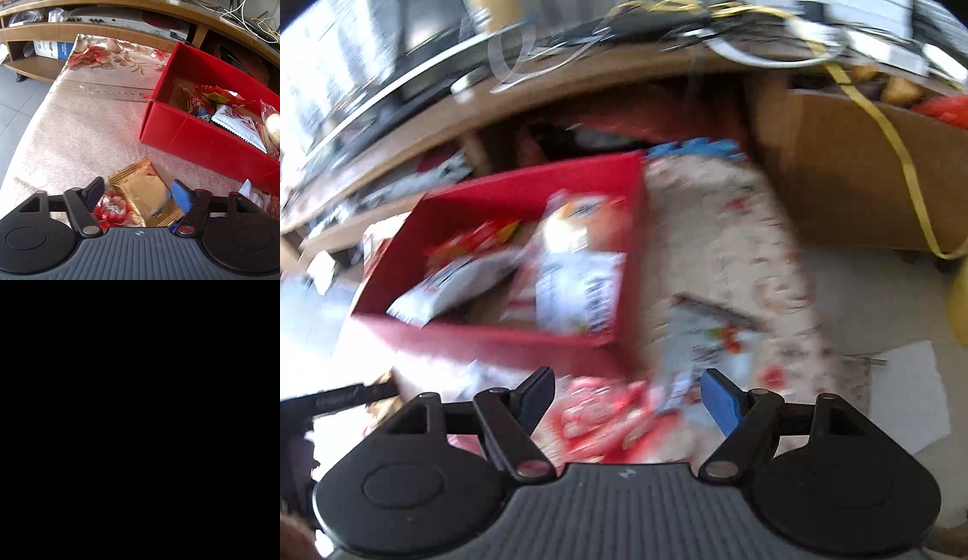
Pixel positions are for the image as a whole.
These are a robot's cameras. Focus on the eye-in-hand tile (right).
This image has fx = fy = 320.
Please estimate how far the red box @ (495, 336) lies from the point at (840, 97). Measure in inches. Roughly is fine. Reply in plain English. The distance is about 16 inches.
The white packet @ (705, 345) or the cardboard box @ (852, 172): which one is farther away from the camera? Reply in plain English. That would be the cardboard box.
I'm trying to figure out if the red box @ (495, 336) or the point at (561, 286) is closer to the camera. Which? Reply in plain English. The red box @ (495, 336) is closer to the camera.
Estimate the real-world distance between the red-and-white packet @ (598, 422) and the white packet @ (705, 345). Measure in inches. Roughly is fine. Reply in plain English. Straight line: 4 inches.
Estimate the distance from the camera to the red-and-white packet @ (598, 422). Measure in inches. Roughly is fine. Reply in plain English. I'd estimate 9 inches.
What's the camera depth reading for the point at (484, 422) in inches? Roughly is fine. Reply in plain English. Depth: 3 inches.
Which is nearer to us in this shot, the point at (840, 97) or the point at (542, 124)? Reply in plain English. The point at (840, 97) is nearer.
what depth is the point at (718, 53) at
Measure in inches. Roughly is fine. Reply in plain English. It's 10 inches away.
